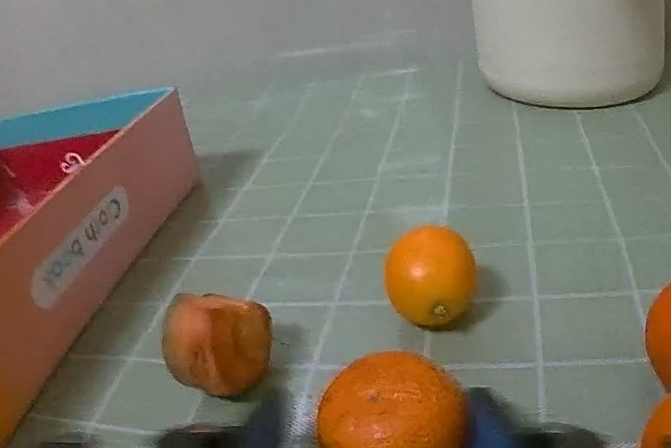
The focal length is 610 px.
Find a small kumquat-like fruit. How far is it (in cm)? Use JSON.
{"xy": [431, 277], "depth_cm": 18.9}
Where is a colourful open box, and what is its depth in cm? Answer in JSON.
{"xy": [80, 249], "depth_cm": 23.0}
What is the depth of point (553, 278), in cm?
21.5
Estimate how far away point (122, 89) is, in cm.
56.3
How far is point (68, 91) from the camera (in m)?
0.57
